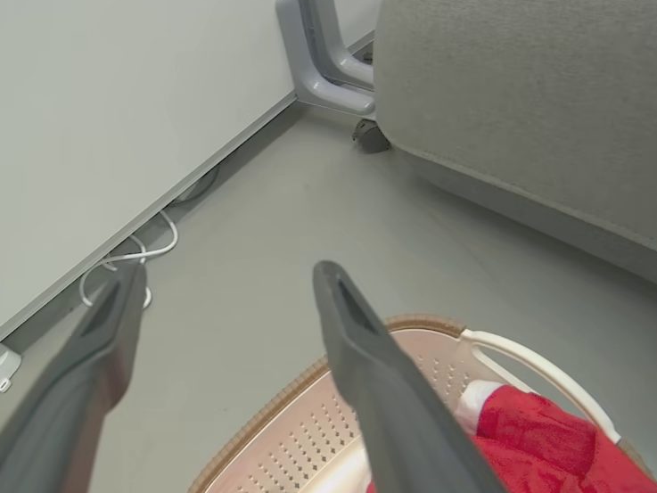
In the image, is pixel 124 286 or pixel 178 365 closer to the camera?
pixel 124 286

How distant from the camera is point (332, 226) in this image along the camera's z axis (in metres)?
0.673

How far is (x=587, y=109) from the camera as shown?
0.389 m

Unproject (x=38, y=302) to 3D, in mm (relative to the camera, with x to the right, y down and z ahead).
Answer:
(-424, 84, 574)

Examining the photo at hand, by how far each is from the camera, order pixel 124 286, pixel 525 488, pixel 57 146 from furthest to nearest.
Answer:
pixel 57 146 → pixel 525 488 → pixel 124 286

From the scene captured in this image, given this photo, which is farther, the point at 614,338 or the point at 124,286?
the point at 614,338

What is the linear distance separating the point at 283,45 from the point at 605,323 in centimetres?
58.9

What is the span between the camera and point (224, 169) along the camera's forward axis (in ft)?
2.612

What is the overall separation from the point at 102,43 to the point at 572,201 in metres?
0.548

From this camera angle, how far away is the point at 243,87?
2.266ft

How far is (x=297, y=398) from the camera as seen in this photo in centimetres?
36.5

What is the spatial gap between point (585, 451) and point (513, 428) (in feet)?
0.159

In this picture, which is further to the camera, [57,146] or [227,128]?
[227,128]

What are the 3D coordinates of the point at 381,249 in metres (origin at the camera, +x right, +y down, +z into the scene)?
(0.073, 0.003, 0.633)

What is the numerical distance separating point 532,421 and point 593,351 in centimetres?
23.0

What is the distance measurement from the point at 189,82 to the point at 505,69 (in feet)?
1.356

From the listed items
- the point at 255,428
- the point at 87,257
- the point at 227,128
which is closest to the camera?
the point at 255,428

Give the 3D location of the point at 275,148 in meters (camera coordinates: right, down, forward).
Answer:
(-0.097, -0.184, 0.809)

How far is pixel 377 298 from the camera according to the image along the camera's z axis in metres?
0.586

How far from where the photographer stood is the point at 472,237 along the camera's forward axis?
0.624 metres

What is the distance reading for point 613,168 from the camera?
1.331 feet

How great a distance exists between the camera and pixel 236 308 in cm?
60.5

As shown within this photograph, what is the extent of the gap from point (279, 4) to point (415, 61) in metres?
0.310
